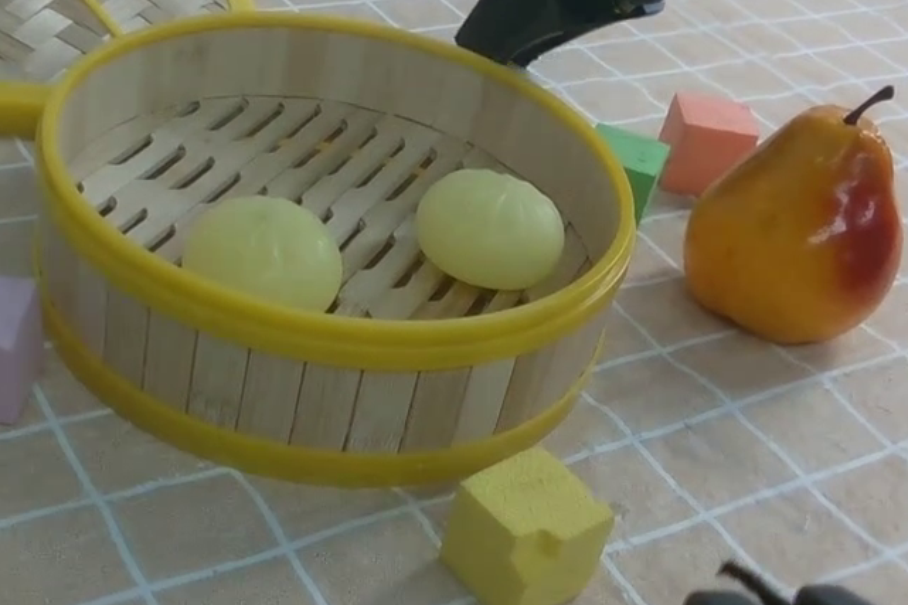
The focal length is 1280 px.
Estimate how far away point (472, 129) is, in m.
0.57
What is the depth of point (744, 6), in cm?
84.5
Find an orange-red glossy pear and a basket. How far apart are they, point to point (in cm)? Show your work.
Orange-red glossy pear: at (795, 230), depth ≈ 49.2 cm
Basket: at (386, 393), depth ≈ 41.0 cm
Gap in the image plane ≈ 17.4 cm
Depth gap = 49.2 - 41.0 = 8.2 cm
Distance = √(gap in the image plane² + depth gap²) = √(17.4² + 8.2²) = 19.2 cm
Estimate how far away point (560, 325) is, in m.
0.42
